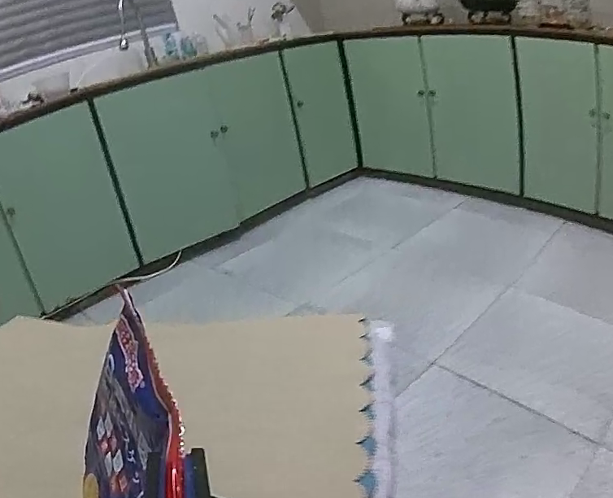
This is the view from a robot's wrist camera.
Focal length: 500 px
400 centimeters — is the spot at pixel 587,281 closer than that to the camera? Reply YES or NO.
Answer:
YES
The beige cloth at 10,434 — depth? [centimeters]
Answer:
about 42.3 centimeters
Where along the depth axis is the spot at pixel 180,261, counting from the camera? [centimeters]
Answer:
about 204.8 centimeters
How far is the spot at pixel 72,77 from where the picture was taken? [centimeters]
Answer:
about 204.0 centimeters
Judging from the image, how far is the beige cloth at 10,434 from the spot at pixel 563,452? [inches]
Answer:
about 41.9 inches
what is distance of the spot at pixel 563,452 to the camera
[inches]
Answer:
about 37.2 inches
